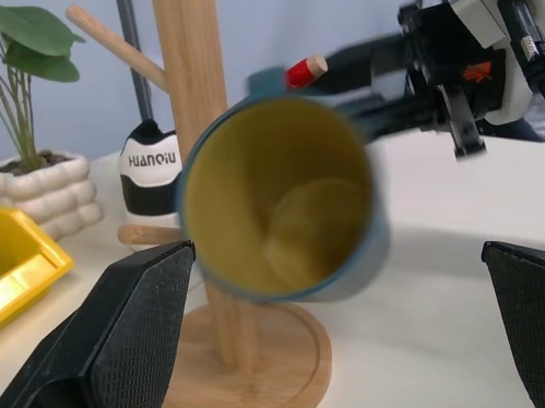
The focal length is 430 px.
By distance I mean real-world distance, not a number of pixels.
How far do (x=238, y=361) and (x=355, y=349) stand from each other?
3.29 inches

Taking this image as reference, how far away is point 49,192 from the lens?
46.6cm

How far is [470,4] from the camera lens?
168 millimetres

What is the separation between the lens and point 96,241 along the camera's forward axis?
0.477m

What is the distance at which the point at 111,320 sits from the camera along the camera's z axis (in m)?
0.065

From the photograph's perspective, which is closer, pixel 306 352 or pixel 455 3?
pixel 455 3

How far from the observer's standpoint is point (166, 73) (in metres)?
0.215

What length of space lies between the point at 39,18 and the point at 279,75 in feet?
1.212

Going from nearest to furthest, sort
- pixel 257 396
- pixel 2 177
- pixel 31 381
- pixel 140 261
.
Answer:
pixel 31 381
pixel 140 261
pixel 257 396
pixel 2 177

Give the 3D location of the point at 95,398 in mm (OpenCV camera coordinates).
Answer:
(-24, 27, 59)

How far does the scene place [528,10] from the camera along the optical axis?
15.9 centimetres

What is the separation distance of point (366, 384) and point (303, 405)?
0.045 meters

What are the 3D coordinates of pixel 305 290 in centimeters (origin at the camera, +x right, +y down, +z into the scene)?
(1.2, 3.1, 15.4)

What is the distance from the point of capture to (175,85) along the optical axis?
0.214 metres

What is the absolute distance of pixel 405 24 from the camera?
0.687 ft

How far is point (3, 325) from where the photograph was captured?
0.350 m

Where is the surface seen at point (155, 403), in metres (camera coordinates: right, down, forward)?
(-0.021, 0.035, 0.076)

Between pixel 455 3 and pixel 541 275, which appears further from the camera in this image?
pixel 455 3

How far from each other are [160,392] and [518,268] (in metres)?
0.075

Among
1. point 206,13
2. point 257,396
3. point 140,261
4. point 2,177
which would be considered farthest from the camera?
point 2,177

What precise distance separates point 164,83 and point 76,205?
1.065 feet

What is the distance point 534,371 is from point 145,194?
1.297ft

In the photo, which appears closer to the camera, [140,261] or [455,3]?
[140,261]
